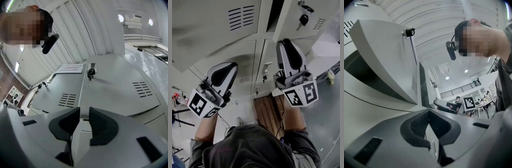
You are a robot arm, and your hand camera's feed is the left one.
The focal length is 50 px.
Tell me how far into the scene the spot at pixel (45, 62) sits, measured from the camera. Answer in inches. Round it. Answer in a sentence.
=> The spot at pixel (45, 62) appears at a camera distance of 65 inches.
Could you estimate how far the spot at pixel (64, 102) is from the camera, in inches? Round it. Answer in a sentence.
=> Relative to the camera, the spot at pixel (64, 102) sits at a depth of 8 inches.
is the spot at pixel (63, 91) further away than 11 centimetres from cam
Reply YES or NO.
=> YES
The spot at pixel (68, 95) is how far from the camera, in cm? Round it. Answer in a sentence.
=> From where the picture was taken, the spot at pixel (68, 95) is about 23 centimetres away.
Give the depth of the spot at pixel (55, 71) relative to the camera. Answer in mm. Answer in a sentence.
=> The spot at pixel (55, 71) sits 396 millimetres from the camera.
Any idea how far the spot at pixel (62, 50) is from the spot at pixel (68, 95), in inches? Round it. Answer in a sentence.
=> The real-world distance between the spot at pixel (62, 50) and the spot at pixel (68, 95) is approximately 64 inches.
